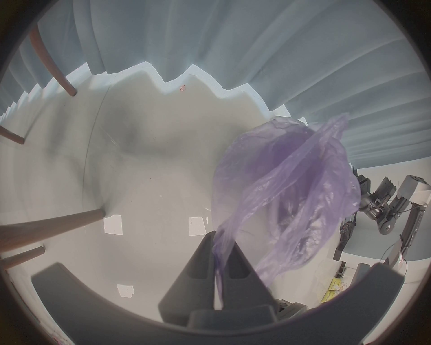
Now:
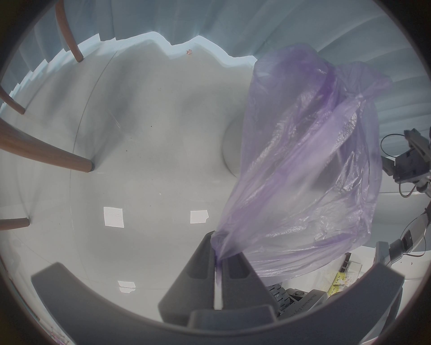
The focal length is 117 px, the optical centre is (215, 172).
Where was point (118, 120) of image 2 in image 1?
[120, 172]
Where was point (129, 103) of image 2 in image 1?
[128, 154]
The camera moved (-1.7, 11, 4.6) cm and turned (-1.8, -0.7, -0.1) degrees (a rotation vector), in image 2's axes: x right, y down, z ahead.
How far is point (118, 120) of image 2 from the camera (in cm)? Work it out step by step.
In image 1: (120, 172)
Lens distortion: too large to triangulate
Depth by eye ≈ 20.4 cm
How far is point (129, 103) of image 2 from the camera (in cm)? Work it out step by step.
In image 1: (128, 154)
Lens distortion: too large to triangulate
Depth by eye ≈ 21.3 cm
